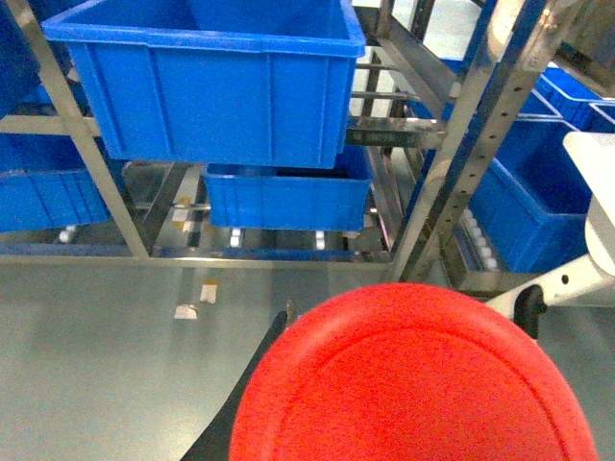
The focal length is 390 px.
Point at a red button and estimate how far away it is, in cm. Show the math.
Location: (413, 379)
Endpoints: (254, 372), (559, 372)
Apparent size = 559 - 254 = 305 px
True size ≈ 6.9 cm
Distance from the camera = focal length * true size / apparent size = 390 * 6.9 / 305 = 8.8 cm
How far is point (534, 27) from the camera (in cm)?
57.5
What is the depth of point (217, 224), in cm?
104.4
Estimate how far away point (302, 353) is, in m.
0.088
